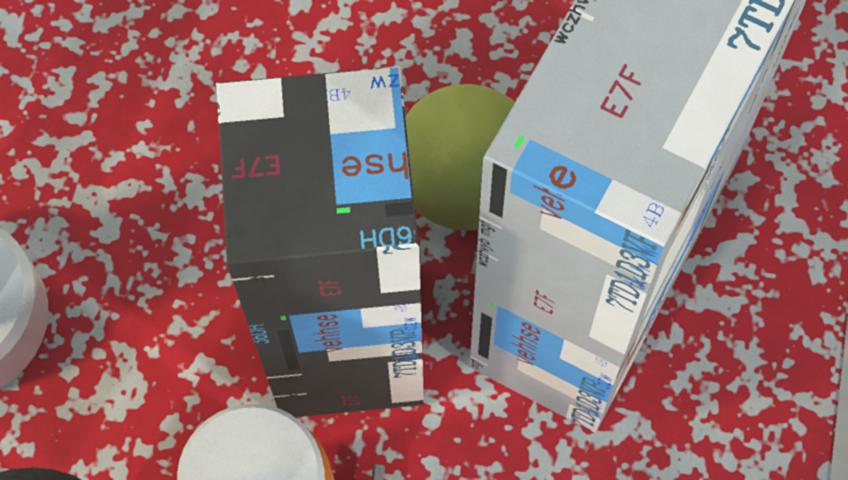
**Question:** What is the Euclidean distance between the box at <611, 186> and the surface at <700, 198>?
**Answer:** 85 mm

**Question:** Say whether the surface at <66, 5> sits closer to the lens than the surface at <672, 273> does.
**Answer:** No

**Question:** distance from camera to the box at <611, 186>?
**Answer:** 513 mm

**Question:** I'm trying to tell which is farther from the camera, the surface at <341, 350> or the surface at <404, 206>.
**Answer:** The surface at <341, 350>

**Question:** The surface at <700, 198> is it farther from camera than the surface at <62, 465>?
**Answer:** No

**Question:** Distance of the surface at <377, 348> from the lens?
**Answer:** 644 mm

